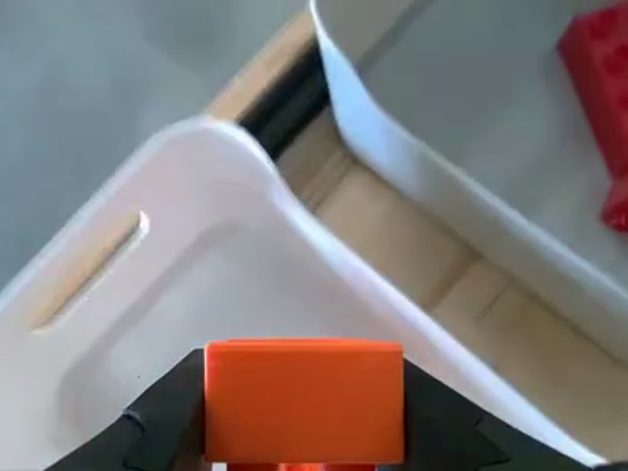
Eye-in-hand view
To set a cup down right next to the white bin at 455,104, which side of the image should it go on, right or left?
A: left B: right

B

If objects were handed over in order from the top of the image to the bottom, which of the red block at 624,49 or the orange block at 306,394 would be handed over first?
A: the red block B: the orange block

A

A cursor meant for the orange block at 306,394 was placed on the red block at 624,49 by mistake. Which direction, as seen in this photo, corrects it: left or right?
A: right B: left

B

Measured horizontally, which side edge of the photo is a shorter distance from the red block at 624,49: left or right?
A: left B: right

B

Suppose the orange block at 306,394 were placed in the red block at 624,49's spot. Would it appear smaller in the camera image than it does now?
A: no B: yes

B

If I push the white bin at 455,104 from its left side, will it move toward the centre or away from the centre of the photo?
A: away from the centre B: toward the centre

A

